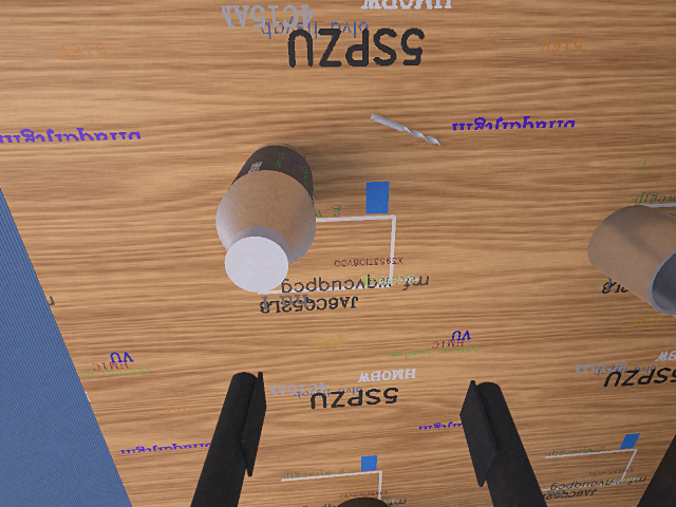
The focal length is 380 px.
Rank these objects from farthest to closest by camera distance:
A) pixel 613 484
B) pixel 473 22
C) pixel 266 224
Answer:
pixel 613 484 > pixel 473 22 > pixel 266 224

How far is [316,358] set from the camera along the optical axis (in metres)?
0.425

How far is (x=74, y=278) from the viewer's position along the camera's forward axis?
0.359 meters

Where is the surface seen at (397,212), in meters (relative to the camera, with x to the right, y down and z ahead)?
(0.056, -0.038, 0.356)

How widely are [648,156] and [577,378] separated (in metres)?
0.274

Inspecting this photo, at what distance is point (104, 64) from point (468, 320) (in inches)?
16.14

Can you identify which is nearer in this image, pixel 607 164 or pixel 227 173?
pixel 227 173

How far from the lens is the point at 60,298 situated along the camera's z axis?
14.45 inches

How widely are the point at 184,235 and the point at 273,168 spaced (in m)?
0.158

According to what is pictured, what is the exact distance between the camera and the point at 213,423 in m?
0.455

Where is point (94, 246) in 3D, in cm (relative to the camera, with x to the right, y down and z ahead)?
(-22.4, -0.6, 34.7)

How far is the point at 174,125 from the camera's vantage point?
12.11 inches

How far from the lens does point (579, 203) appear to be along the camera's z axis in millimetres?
367

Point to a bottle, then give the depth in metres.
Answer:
(266,216), 0.196 metres

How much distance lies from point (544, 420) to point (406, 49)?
0.486 m

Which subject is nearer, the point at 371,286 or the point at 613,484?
the point at 371,286

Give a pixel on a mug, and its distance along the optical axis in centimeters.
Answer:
(639,254), 33.1 centimeters

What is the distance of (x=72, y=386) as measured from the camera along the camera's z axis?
4.167 feet

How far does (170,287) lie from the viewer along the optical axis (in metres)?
0.371
